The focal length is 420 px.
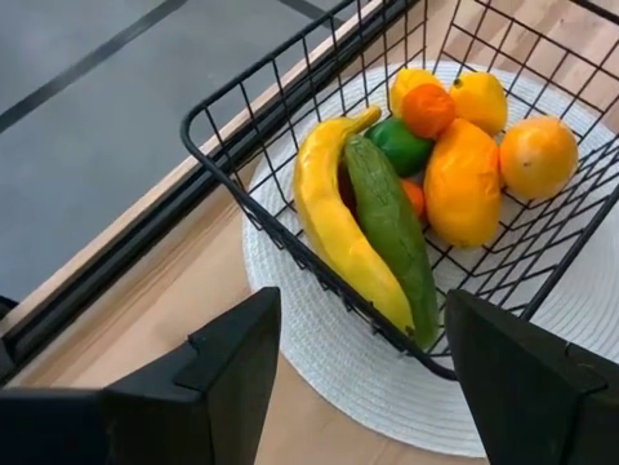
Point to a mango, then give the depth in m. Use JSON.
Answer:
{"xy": [463, 181], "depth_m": 0.318}

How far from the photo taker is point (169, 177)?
0.39 metres

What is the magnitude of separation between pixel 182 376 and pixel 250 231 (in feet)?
0.99

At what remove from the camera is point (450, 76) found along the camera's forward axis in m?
0.43

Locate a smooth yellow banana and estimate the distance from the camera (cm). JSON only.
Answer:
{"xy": [337, 212], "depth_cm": 30.4}

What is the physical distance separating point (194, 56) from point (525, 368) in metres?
1.77

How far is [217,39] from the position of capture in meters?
1.66

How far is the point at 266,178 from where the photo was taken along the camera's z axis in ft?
1.24

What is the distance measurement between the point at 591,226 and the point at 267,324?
0.725ft

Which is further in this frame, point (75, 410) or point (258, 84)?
point (258, 84)

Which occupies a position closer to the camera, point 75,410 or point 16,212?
point 75,410

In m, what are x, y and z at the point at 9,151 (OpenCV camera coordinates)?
(-1.014, -0.273, 1.466)

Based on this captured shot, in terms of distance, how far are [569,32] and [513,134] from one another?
0.23 metres

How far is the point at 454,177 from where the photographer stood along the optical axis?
12.61 inches

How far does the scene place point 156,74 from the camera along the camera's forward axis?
1.59m

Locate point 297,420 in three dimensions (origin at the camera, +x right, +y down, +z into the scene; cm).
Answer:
(-0.8, 13.4, 29.7)

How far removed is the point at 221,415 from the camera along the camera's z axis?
64mm

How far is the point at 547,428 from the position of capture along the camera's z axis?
63 mm

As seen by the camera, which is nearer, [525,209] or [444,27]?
[525,209]

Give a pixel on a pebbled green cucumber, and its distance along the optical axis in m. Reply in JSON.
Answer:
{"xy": [395, 233], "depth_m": 0.300}
